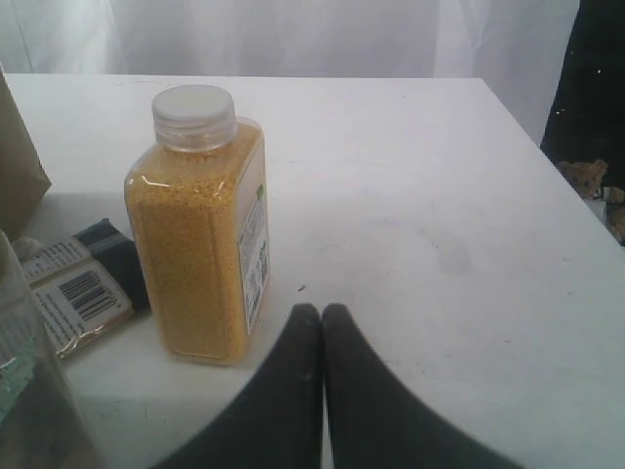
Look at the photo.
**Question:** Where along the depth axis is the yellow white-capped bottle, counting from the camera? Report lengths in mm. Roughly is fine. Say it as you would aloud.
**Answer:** two hundred forty-three millimetres

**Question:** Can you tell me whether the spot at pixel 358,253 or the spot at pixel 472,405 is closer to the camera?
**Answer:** the spot at pixel 472,405

